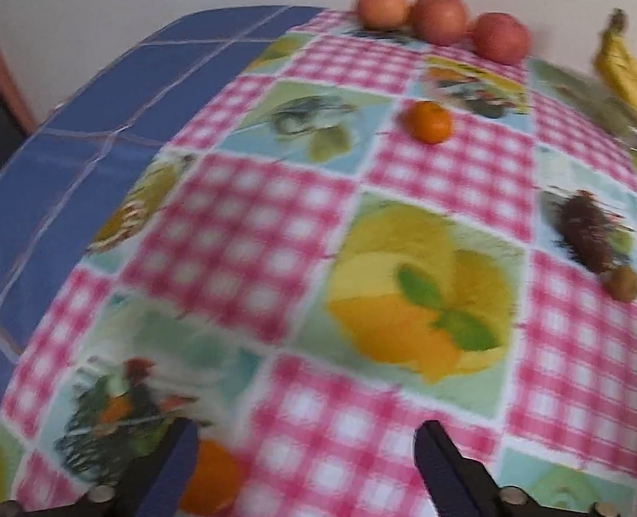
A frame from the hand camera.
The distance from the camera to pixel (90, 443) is 14.7 cm.
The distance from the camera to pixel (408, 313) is 18.3 cm.
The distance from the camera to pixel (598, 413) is 14.3 cm.
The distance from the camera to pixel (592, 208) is 18.7 cm.
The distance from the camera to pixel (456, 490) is 7.1 cm.
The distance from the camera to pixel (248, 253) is 20.9 cm.
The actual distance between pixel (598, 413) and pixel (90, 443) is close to 29.3 cm.
